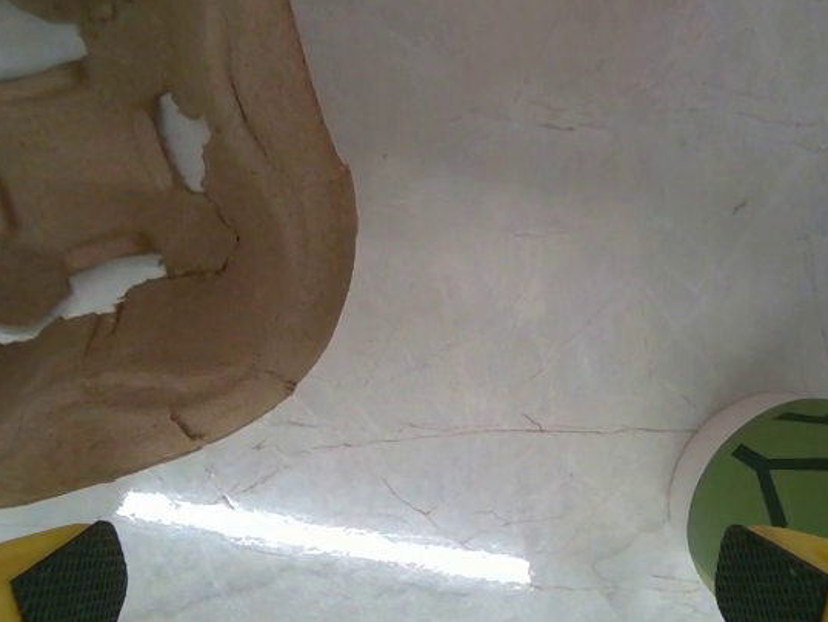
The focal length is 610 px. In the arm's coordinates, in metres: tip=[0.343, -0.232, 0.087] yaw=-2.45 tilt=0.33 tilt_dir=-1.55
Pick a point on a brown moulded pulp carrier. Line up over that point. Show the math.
Brown moulded pulp carrier: pixel (102, 220)
Spot straight below the gripper: (363, 415)
Error right in the image: about -0.059 m
Error up in the image: about 0.051 m
Image right, in the arm's axes = (cos(yaw), sin(yaw)) = (cos(-2.45), sin(-2.45)) = (-0.770, -0.638)
Image up, in the arm's axes = (-sin(yaw), cos(yaw)) = (0.638, -0.770)
Move = error right * image right + error up * image up = -0.059 * (-0.770, -0.638) + 0.051 * (0.638, -0.770) = (0.078, -0.002) m
New position = tip + move = (0.343, -0.232) + (0.078, -0.002) = (0.421, -0.234) m
Length of the move = sqrt(0.078^2 + (-0.002)^2) = 0.078 m
Lined up already (within 0.02 m)? 0.078 >= 0.02, so no
